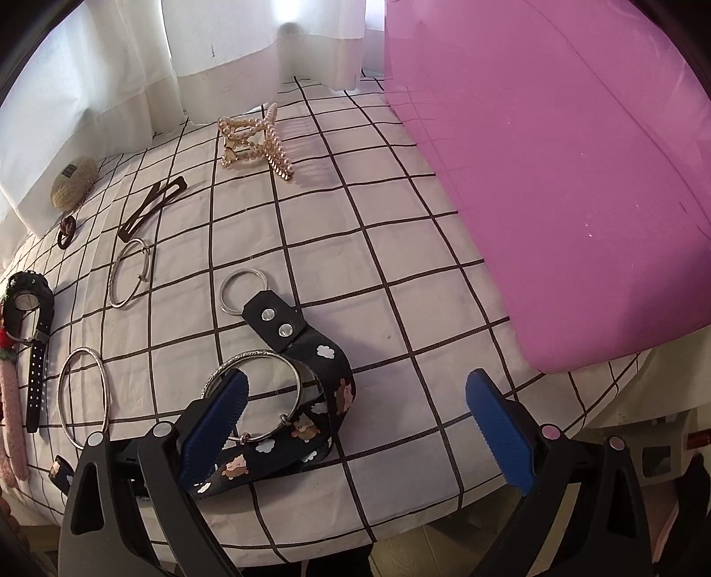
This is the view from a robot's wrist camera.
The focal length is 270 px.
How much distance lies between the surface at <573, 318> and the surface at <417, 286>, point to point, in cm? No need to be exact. distance from the surface at <573, 318> to the surface at <417, 286> is roughly 8 centimeters
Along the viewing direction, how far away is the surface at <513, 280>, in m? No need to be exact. The range from the camera to the surface at <513, 280> is 0.13 meters.
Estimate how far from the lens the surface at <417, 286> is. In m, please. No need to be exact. The surface at <417, 286> is at a depth of 0.15 meters.
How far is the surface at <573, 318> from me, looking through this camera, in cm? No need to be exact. The depth of the surface at <573, 318> is 9 centimeters.
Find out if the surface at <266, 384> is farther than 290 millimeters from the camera No.
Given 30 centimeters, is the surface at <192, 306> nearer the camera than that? Yes.
